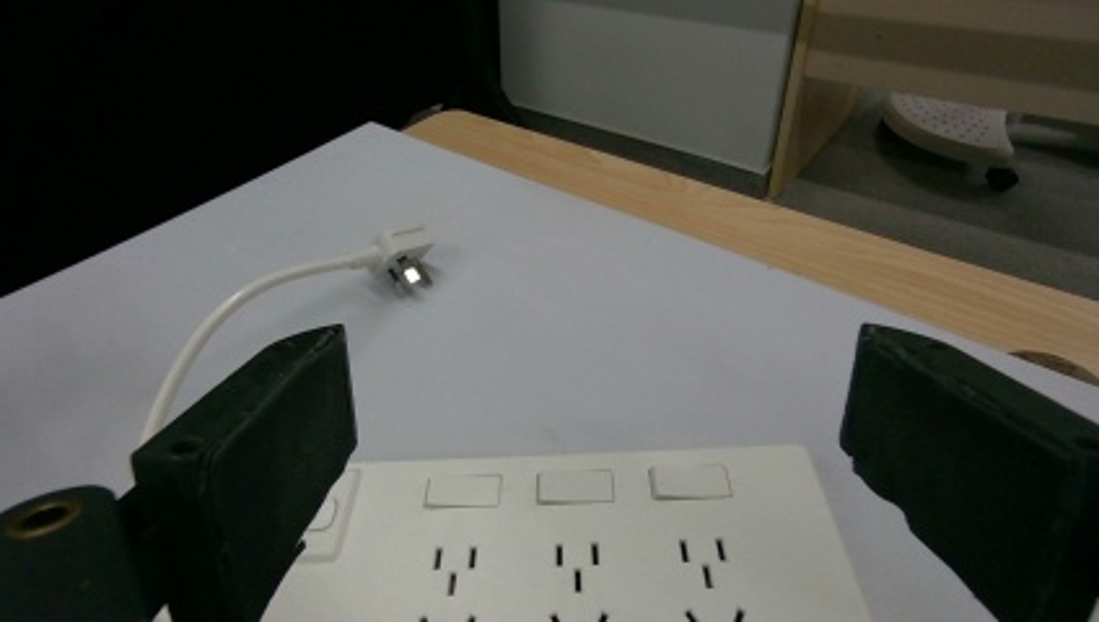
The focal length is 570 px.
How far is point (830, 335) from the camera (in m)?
0.295
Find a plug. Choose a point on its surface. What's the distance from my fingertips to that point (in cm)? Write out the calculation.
Where the fingertips would meet: at (593, 343), depth ~ 11.2 cm
Plug: at (403, 244), depth ~ 33.4 cm
Ahead = object depth - fingertip depth = 33.4 - 11.2 = 22.2 cm
Right of the fingertips ~ -9.5 cm
Down from the fingertips ~ -4.5 cm
Total distance = sqrt(ahead**2 + right**2 + down**2) = sqrt(22.2**2 + (-9.5)**2 + (-4.5)**2) = 24.6 cm
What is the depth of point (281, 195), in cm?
45.8
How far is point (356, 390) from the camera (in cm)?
29.6
